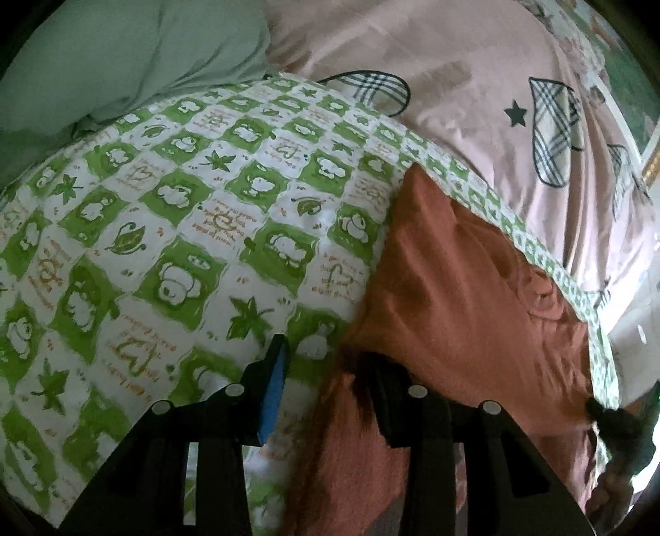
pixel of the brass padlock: not in frame
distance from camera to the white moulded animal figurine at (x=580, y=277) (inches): not in frame
